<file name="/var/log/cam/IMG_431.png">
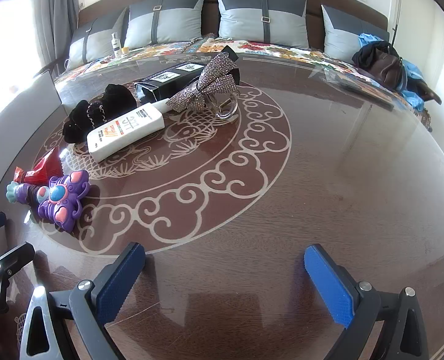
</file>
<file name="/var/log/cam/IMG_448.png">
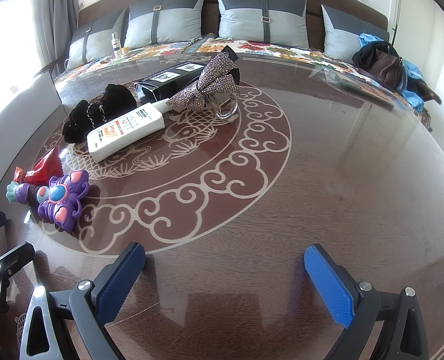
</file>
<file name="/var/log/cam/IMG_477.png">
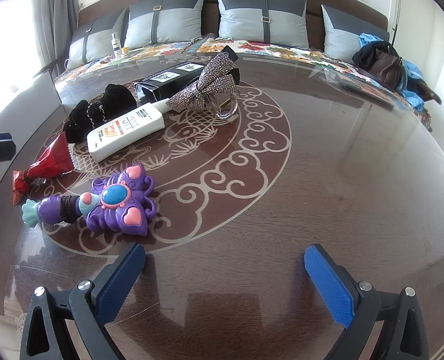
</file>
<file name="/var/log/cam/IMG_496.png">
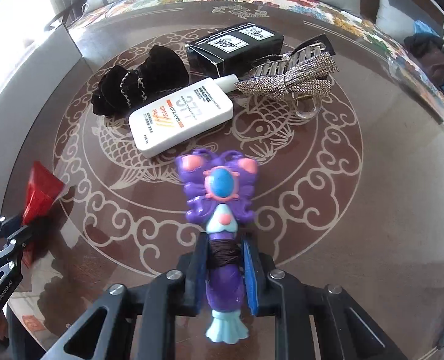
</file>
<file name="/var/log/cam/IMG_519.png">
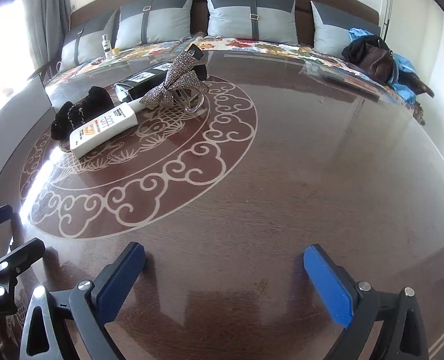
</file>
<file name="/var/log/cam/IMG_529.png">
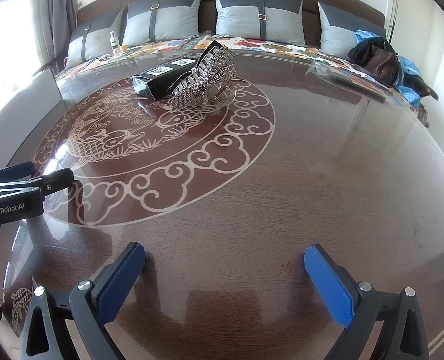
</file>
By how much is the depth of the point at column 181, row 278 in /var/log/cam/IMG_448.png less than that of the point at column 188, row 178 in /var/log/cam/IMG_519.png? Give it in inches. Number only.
1.9
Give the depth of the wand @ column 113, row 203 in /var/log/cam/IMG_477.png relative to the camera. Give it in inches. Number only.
4.3
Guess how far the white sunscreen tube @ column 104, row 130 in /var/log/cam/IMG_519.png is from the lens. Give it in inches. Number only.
6.6
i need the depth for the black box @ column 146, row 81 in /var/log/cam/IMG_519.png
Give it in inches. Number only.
8.3
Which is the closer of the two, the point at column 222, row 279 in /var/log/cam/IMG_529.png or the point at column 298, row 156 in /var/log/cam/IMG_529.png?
point at column 222, row 279 in /var/log/cam/IMG_529.png
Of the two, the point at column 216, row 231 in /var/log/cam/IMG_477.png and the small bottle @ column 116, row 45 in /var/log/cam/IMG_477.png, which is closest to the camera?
point at column 216, row 231 in /var/log/cam/IMG_477.png
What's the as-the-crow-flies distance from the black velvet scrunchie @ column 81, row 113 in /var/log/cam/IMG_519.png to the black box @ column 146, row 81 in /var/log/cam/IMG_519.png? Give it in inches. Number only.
3.9
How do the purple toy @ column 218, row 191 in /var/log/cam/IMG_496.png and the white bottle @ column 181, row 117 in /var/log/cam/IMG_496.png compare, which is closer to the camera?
purple toy
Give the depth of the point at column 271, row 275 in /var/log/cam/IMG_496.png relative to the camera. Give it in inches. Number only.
3.0
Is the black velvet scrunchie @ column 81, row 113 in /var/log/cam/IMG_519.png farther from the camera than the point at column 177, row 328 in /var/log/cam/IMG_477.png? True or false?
True
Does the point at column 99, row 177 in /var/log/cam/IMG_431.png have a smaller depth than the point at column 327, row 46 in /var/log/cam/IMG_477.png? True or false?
True
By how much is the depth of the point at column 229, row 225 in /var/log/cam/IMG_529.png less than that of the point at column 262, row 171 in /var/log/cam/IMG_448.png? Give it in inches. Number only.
1.2
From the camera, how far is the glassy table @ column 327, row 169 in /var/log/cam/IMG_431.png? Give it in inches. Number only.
6.2
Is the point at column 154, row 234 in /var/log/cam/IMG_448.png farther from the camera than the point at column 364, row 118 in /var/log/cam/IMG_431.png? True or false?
False
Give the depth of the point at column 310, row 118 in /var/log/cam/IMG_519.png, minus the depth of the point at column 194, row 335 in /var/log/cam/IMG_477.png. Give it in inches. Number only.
5.2
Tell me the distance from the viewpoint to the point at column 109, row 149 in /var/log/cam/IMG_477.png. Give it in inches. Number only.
6.2
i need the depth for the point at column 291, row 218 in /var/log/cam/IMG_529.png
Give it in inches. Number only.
5.0
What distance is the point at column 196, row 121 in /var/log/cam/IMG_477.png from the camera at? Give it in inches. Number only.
7.9
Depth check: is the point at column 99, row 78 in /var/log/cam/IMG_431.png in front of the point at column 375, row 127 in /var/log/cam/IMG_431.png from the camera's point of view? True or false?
False
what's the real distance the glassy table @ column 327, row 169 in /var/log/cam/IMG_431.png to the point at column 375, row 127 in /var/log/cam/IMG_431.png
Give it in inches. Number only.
6.9
